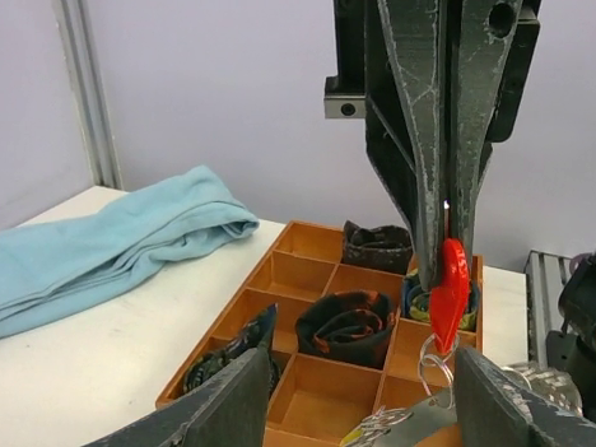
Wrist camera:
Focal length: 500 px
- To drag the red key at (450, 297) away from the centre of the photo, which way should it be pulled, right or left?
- right
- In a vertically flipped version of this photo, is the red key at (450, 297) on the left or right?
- right
